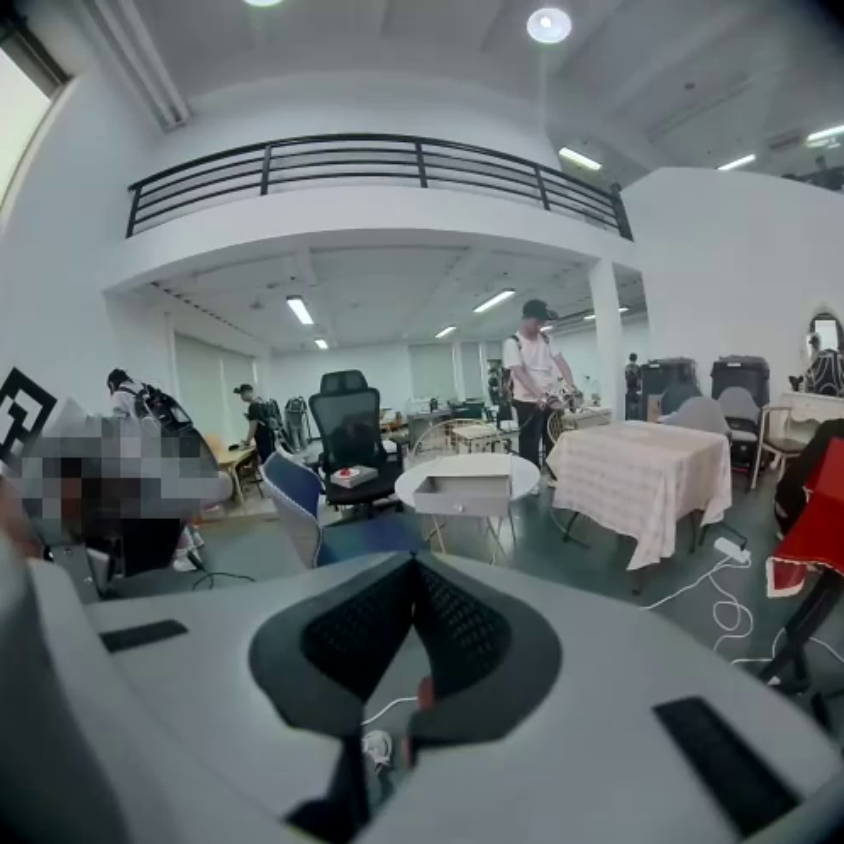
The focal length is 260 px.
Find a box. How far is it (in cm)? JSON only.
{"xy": [461, 483], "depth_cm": 69.8}
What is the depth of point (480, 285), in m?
3.958
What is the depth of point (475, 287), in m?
4.012
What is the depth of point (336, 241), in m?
1.860
